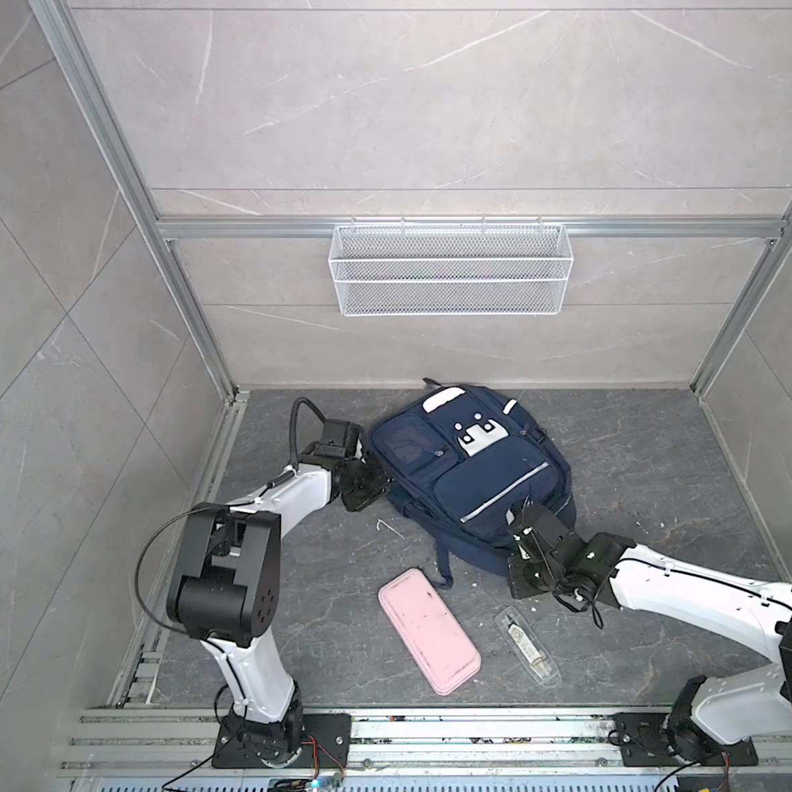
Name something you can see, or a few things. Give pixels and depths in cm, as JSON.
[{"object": "pink pencil case", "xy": [444, 652], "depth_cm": 81.0}]
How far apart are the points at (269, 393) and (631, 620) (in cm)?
94.6
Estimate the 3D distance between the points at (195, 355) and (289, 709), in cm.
80.9
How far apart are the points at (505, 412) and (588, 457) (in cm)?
21.0
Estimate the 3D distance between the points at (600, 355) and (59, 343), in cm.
106.7
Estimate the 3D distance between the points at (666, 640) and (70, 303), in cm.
110.4
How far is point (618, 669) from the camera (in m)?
0.82
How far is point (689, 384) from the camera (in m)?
1.28
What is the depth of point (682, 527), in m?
0.99
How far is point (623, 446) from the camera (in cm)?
112.1
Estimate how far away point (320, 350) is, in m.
1.19
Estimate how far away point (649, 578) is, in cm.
55.0
